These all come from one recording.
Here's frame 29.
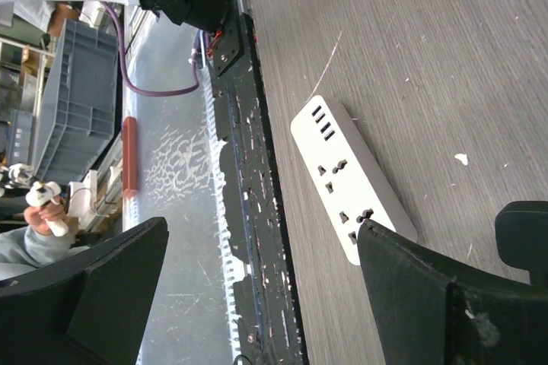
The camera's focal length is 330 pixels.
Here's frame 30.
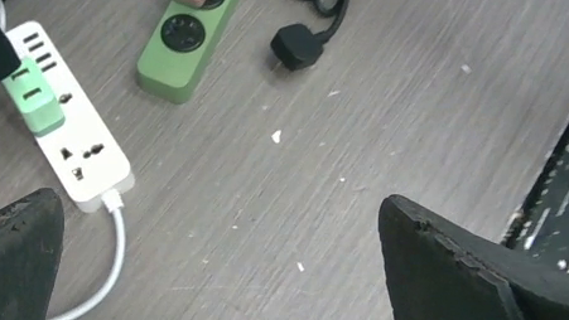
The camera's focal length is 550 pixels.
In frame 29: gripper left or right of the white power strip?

Left

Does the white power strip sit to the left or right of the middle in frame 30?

Left

